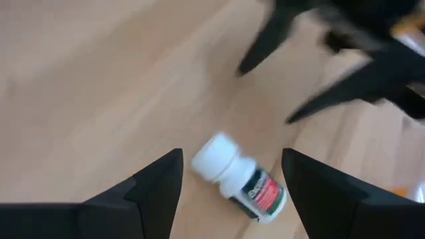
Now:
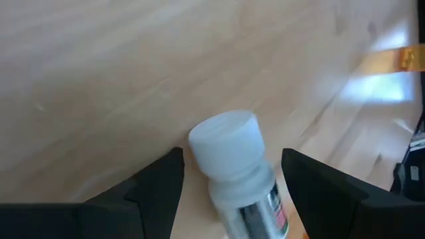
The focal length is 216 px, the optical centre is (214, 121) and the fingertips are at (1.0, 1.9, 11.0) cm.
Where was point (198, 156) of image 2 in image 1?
[197, 168]
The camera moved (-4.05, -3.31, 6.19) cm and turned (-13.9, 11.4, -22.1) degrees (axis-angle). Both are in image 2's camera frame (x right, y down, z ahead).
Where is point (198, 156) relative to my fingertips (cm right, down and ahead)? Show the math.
Same point in image 1: (197, 168)
Lens distortion: small
Without the rotation = (197, 168) rotated by (13.9, -11.4, 22.1) degrees = (147, 98)
Parallax in y = 98 - 156 = -58 px
Pixels from centre = 98 - 121 = -23 px
Depth = (focal length * move down - pixels from centre * move ahead) / parallax = (216 * (-3.31) - (-23) * 6.19) / (-58) = (-714.96 - (-142.37)) / (-58) = -572.59 / (-58) = 9.9 cm
Right of the camera = (x - centre x) * depth / focal length = (198 - 214) * 9.9 / 216 = -0.7 cm
Down from the camera = (y - centre y) * depth / focal length = (156 - 121) * 9.9 / 216 = 1.6 cm
From the fingertips = (right, down, depth) - fingertips = (-0.7, 1.6, 9.9) - (1.0, 1.9, 11.0) = (-1.7, -0.3, -1.1) cm
If I closed now, would that point be between the fingertips? yes
